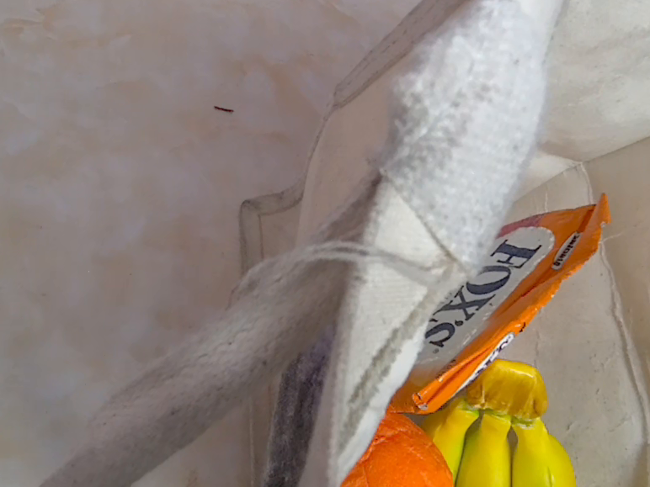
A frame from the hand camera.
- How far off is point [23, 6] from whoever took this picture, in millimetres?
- 370 mm
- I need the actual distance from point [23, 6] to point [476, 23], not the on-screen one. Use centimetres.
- 38.3 cm
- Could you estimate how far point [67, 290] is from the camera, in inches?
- 12.3 in
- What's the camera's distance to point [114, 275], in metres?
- 0.324 m
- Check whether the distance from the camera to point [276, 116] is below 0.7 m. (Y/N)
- Y
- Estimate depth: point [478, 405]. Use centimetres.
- 31.3 cm
